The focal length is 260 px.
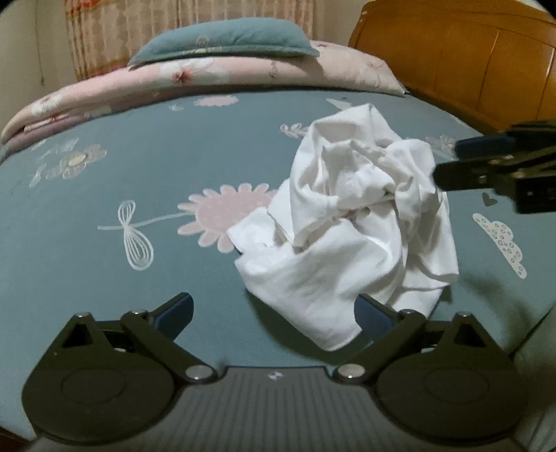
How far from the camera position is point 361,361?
0.213 feet

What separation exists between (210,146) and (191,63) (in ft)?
1.811

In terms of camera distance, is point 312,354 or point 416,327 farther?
point 312,354

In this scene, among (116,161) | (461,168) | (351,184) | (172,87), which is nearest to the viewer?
(461,168)

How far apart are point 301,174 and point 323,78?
0.851 meters

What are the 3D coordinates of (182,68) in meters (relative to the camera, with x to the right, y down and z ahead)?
(-0.332, -0.593, 0.742)

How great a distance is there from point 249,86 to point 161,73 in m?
0.343

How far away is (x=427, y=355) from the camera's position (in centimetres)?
6.0

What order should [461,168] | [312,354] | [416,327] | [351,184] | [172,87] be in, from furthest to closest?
[172,87] → [351,184] → [312,354] → [461,168] → [416,327]

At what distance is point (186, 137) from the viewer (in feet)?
1.686

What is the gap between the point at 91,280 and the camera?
0.757ft

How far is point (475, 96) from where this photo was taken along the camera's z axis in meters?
0.645

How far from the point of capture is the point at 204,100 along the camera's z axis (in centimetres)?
76.4

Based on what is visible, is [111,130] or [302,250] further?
[111,130]

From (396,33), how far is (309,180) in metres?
1.419

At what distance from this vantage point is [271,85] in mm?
859

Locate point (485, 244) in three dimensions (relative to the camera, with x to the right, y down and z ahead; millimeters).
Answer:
(293, 13, 273)

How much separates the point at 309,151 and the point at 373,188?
6.7 centimetres

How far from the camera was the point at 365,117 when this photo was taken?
0.230 m

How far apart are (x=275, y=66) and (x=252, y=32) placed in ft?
0.551

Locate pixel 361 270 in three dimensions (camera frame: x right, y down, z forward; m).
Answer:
(0.065, 0.026, 0.186)

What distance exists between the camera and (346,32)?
1.708 m

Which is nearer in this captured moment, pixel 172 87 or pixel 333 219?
pixel 333 219
